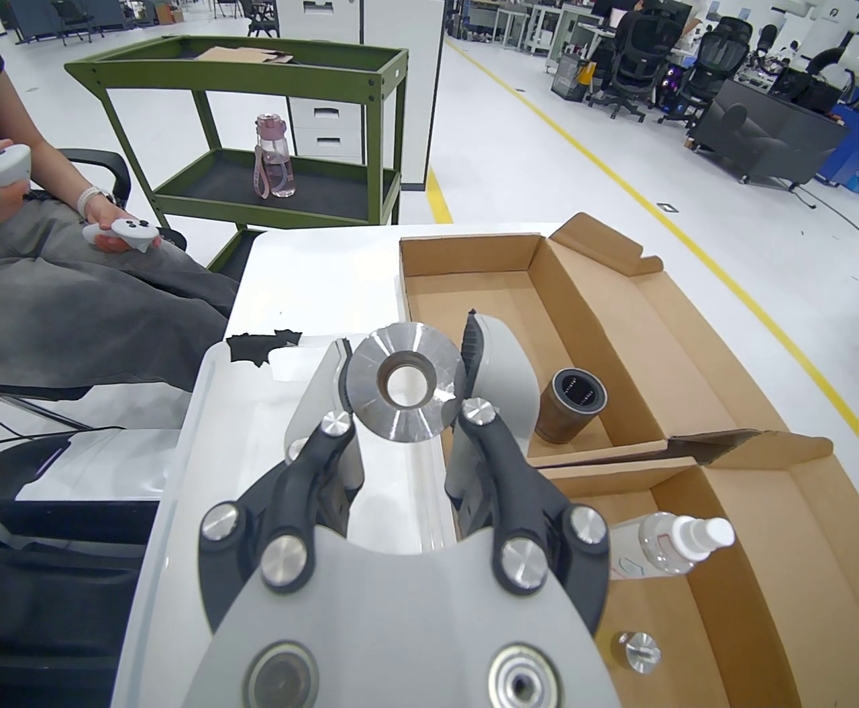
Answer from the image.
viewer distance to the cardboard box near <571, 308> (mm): 410
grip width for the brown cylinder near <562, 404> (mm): 50
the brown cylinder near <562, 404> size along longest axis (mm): 84
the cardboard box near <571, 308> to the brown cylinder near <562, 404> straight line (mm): 166
